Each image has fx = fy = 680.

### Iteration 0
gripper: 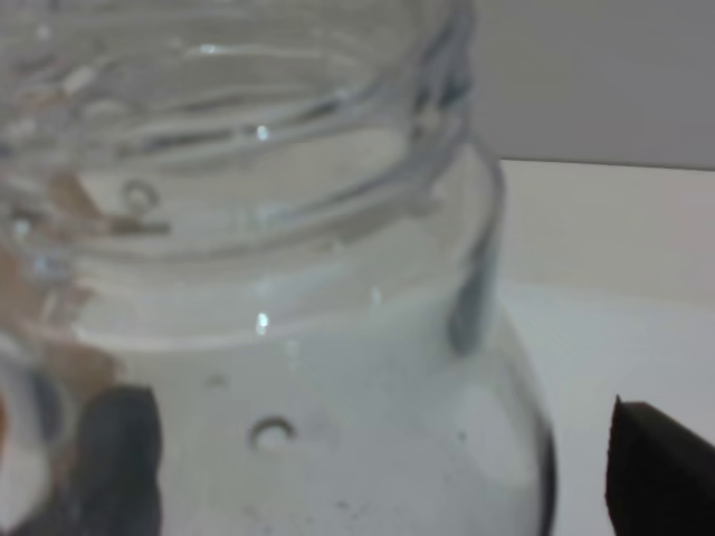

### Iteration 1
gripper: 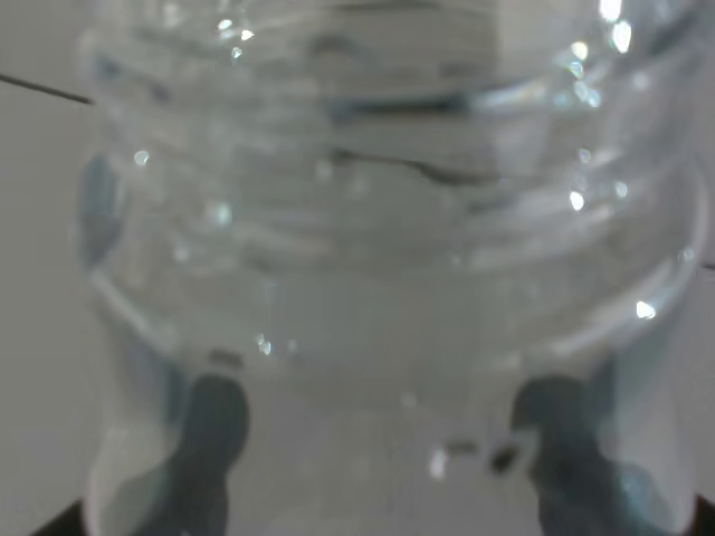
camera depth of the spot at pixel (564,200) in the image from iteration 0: 15.7 inches
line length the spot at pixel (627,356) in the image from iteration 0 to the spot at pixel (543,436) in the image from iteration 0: 2.5 inches
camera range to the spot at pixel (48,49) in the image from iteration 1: 13.1 inches
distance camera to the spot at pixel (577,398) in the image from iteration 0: 11.4 inches
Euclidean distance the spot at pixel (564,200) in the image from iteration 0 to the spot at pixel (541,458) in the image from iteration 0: 7.1 inches
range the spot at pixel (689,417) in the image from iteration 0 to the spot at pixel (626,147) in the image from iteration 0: 7.2 inches
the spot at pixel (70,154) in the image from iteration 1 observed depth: 12.5 inches
